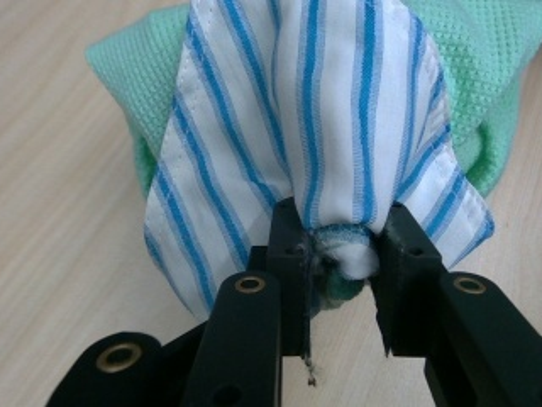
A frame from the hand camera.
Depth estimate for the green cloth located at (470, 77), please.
The green cloth located at (470, 77) appears at a camera distance of 3.6 inches.
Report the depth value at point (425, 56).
Seen from the camera, point (425, 56) lies at a depth of 3.3 inches.
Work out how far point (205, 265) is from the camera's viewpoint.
Point (205, 265) is at a depth of 4.1 inches.
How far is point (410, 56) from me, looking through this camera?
The depth of point (410, 56) is 3.2 inches.
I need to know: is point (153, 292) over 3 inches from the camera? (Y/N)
Y.
